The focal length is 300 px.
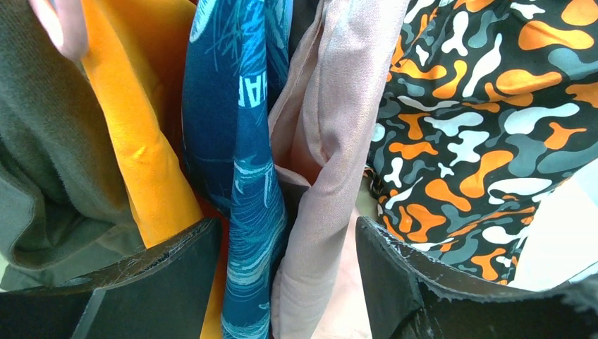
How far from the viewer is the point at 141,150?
0.088 m

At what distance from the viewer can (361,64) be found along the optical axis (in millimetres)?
85

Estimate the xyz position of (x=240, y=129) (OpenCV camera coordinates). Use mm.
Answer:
(-18, -12, 88)

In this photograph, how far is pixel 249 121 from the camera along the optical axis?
0.086 m

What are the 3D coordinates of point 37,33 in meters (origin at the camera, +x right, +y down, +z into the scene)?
(-0.065, -0.034, 0.073)

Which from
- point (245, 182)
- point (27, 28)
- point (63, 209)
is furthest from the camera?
point (63, 209)

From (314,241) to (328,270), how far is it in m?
0.030

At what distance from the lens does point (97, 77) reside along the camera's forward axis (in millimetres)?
71

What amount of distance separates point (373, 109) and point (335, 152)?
0.021 metres

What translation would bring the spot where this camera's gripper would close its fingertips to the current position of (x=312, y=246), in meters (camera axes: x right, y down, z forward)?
(0.012, 0.010, -0.007)

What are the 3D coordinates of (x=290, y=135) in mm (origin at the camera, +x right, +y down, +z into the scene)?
(-6, -17, 140)

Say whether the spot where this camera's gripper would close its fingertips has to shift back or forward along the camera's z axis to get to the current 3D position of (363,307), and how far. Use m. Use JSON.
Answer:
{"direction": "forward", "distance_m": 0.232}

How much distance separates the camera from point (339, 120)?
98mm

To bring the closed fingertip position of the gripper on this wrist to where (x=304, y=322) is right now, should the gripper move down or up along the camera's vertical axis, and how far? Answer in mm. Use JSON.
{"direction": "down", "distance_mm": 75}

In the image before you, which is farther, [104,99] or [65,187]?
[65,187]

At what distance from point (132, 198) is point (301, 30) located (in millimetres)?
88

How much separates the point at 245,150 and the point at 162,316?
5.4 centimetres

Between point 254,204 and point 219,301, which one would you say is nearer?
point 254,204

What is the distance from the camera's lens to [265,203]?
4.55 inches

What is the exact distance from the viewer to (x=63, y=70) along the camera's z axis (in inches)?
3.28

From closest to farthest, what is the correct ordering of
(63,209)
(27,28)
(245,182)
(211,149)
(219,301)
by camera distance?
(27,28), (245,182), (211,149), (63,209), (219,301)

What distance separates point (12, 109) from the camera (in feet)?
0.278

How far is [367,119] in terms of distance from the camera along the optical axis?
3.68 inches

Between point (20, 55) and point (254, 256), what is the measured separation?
99mm

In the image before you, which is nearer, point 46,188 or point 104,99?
point 104,99

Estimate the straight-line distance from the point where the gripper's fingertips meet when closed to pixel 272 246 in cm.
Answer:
1.5

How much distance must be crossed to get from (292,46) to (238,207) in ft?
0.217
